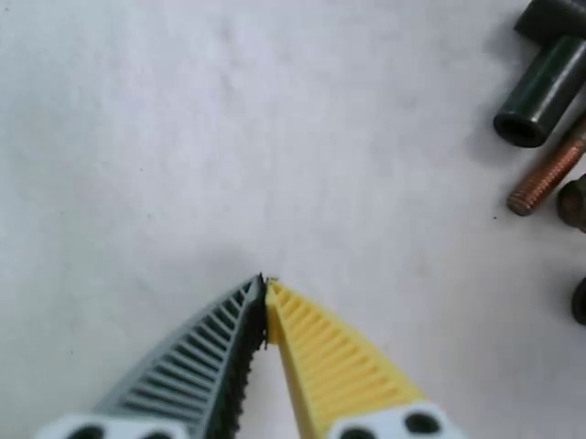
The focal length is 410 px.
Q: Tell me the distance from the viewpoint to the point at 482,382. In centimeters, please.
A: Looks like 13.4cm.
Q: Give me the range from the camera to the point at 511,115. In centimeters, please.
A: Depth: 13.6cm.
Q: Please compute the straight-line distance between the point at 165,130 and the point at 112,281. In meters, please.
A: Straight line: 0.060m.
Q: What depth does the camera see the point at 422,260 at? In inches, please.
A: About 5.6in from the camera.
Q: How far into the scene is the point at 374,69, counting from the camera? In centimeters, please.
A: I'd say 15.7cm.
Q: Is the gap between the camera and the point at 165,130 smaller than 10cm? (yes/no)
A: no
